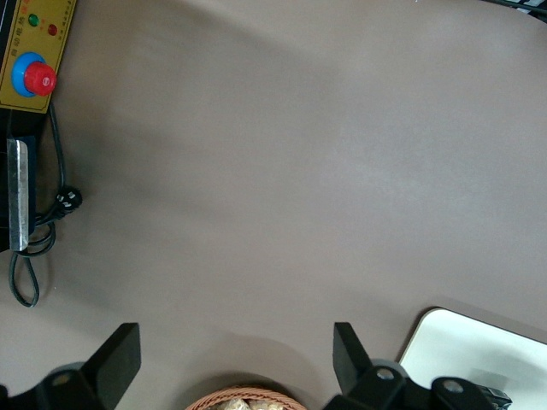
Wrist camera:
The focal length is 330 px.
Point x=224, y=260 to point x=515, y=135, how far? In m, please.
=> I'd say 0.484 m.
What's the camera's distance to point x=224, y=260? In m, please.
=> Looks like 0.536 m.
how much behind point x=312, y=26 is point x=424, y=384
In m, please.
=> Around 0.086 m deeper.
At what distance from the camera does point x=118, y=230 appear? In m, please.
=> Approximately 0.533 m.
